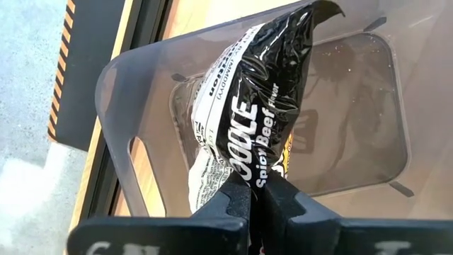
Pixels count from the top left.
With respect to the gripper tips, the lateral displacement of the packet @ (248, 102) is 3 millimetres left.
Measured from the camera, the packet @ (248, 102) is 85 millimetres away.
